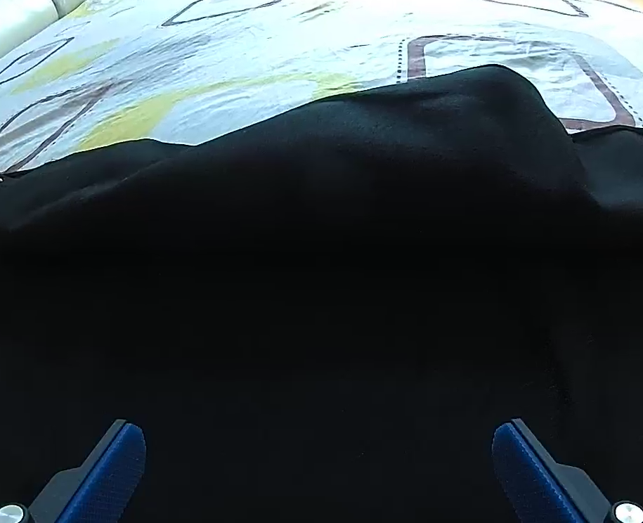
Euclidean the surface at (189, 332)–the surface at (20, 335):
4 inches.
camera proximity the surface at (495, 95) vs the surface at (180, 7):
The surface at (495, 95).
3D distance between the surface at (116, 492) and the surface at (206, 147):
7 inches.
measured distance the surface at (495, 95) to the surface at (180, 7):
34 inches.
